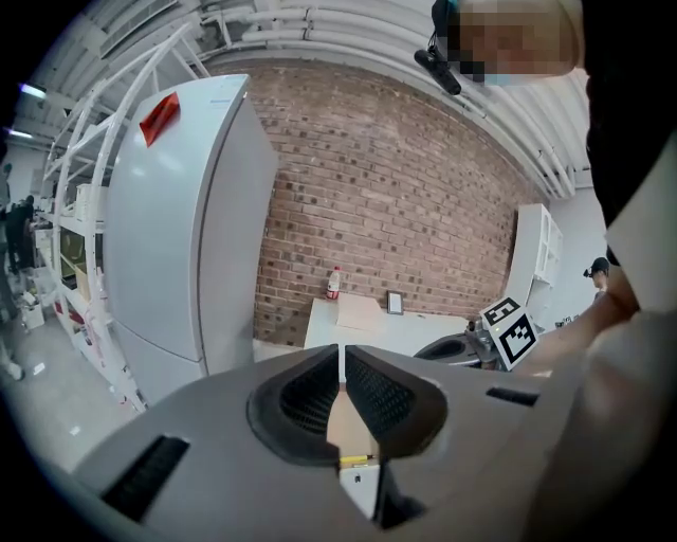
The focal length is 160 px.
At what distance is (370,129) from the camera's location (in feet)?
2.871

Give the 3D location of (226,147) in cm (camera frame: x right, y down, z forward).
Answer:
(-37.0, -40.4, 38.4)

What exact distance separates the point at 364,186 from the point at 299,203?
42.3 cm

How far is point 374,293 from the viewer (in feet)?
3.491

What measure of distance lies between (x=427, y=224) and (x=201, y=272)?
129.1 cm

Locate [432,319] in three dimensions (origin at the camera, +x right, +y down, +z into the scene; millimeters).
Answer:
(676, 360, 1027)

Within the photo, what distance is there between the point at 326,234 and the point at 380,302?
589mm

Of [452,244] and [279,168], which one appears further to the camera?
[452,244]

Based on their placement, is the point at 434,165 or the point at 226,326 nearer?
the point at 226,326

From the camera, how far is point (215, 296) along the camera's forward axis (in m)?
0.537

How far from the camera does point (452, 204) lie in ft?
3.361

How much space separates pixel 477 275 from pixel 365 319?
122.4 cm

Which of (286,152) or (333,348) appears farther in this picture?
(286,152)

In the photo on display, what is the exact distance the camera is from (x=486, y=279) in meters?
1.184

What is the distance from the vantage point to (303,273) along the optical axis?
0.992m

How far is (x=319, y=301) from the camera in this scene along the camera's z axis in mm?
971

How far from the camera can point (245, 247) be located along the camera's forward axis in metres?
0.763

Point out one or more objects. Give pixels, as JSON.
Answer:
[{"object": "screwdriver", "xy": [357, 461]}, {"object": "drawer", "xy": [349, 425]}]
